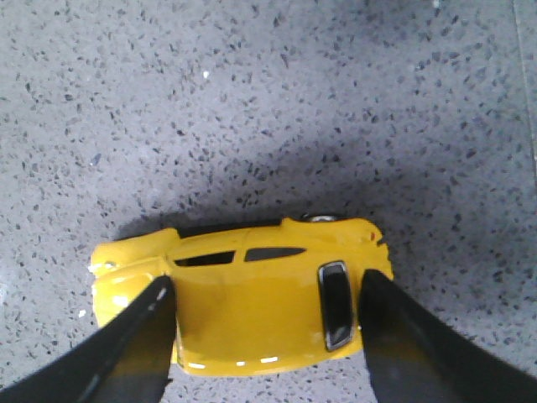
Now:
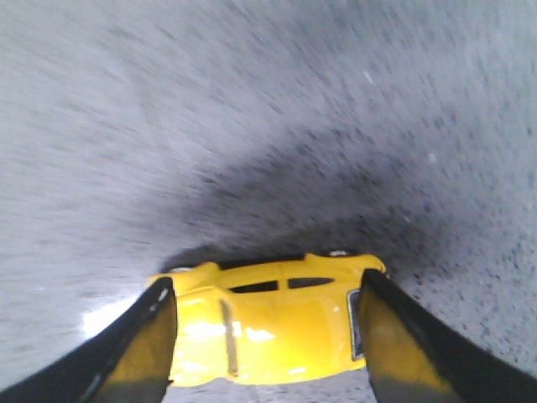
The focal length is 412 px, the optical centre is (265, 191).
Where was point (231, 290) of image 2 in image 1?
moved
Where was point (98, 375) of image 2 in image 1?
on the gripper
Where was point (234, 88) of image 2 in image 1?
out of view
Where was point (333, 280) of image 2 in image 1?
moved
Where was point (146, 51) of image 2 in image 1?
out of view
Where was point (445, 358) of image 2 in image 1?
on the gripper
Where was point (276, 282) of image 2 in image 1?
moved
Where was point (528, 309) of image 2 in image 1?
out of view
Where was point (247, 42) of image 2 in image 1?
out of view
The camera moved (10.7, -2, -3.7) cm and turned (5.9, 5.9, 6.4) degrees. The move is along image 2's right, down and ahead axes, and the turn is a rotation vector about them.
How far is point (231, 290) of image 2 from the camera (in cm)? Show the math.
Same point in image 1: it moved, so can't triangulate
Depth by eye ≈ 15.9 cm
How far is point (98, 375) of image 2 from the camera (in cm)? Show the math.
Same point in image 1: it moves with the camera, so can't triangulate
Depth by eye ≈ 6.9 cm
